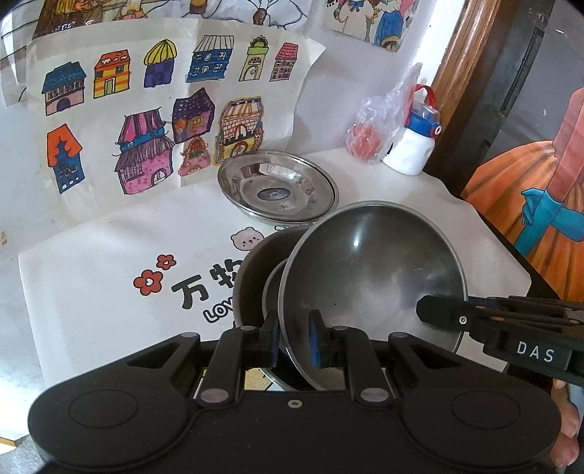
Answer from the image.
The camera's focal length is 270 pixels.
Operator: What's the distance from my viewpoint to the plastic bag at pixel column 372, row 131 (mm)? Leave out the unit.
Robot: 477
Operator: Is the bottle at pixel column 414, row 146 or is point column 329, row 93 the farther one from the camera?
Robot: bottle at pixel column 414, row 146
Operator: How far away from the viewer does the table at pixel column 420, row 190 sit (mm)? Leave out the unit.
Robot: 521
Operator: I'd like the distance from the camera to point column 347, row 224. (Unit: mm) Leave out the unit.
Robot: 168
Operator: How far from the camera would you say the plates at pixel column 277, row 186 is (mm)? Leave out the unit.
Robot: 393
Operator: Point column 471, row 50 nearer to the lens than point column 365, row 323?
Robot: no
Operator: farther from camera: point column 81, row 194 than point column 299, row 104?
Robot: no
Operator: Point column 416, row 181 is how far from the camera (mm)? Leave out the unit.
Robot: 541
